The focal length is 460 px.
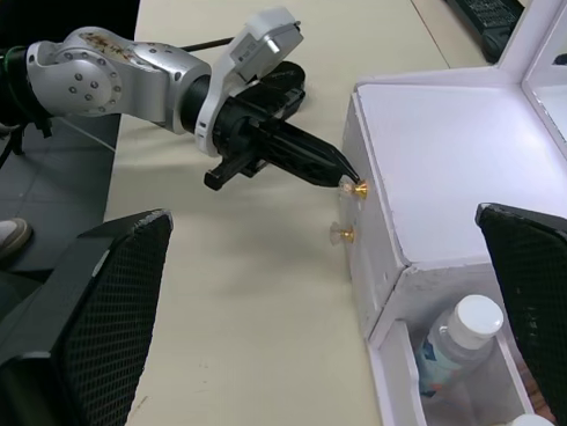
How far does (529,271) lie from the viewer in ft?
0.280

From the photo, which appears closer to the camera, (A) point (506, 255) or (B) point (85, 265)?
(B) point (85, 265)

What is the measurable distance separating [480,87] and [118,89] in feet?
0.889

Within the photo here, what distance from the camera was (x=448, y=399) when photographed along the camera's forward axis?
311 millimetres

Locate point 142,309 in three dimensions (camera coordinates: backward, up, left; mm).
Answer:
(-86, -18, 26)

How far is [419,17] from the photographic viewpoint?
62.4cm

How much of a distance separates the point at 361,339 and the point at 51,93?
0.946 feet

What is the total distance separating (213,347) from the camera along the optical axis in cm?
33.1

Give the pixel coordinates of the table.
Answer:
(190, 16)

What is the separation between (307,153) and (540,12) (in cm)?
18.2

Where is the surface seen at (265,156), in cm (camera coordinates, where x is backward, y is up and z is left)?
(-32.4, 4.1, 1.3)

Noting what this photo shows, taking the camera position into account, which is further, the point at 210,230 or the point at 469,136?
the point at 210,230

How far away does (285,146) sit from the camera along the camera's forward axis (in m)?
0.316

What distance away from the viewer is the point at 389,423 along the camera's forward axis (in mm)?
298

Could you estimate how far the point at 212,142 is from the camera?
1.078 feet

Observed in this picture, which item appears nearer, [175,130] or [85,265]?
[85,265]

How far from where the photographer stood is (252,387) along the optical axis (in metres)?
0.318

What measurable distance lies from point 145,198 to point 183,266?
0.265 feet
